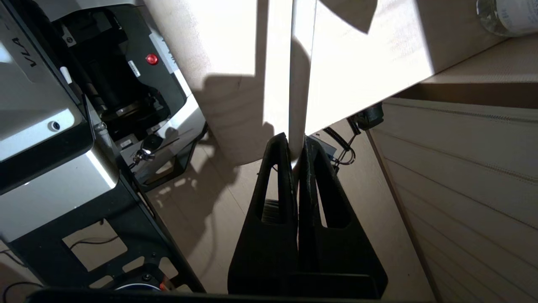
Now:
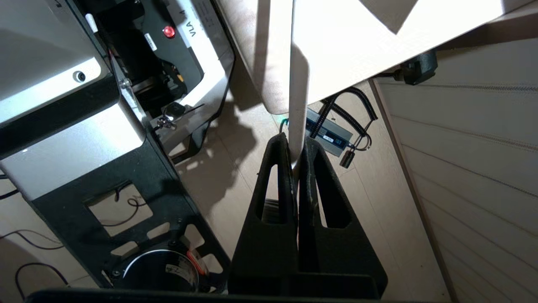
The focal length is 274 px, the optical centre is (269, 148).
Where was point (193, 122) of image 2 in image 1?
[177, 144]
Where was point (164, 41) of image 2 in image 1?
[147, 67]
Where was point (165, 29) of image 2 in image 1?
[148, 57]
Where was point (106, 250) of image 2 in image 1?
[84, 284]
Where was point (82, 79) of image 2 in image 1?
[57, 127]
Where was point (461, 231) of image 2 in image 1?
[442, 242]
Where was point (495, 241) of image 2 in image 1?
[473, 253]
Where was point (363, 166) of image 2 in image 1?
[348, 179]
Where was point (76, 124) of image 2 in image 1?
[51, 170]
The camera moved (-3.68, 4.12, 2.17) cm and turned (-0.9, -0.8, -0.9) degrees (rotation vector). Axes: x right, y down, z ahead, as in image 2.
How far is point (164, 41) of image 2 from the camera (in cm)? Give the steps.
Match in image 1: (147, 67)
Lens distortion: small
Corrected for the turn = (147, 67) rotated by (0.9, 0.8, 0.9) degrees = (152, 61)
Shift in y = 61 - 41 = 20 px
Pixels from centre = 61 - 148 = -87 px
Depth = (focal length * move down - pixels from centre * move ahead) / shift = (274 * 4.12 - (-87) * 2.17) / 20 = (1128.88 - (-188.79)) / 20 = 1317.67 / 20 = 65.9 cm
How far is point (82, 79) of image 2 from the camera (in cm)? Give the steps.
Match in image 1: (57, 127)
Lens distortion: small
Corrected for the turn = (57, 127) rotated by (0.9, 0.8, 0.9) degrees = (63, 120)
Shift in y = 120 - 79 = 41 px
Pixels from centre = 120 - 148 = -28 px
Depth = (focal length * move down - pixels from centre * move ahead) / shift = (274 * 4.12 - (-28) * 2.17) / 41 = (1128.88 - (-60.76)) / 41 = 1189.64 / 41 = 29.0 cm
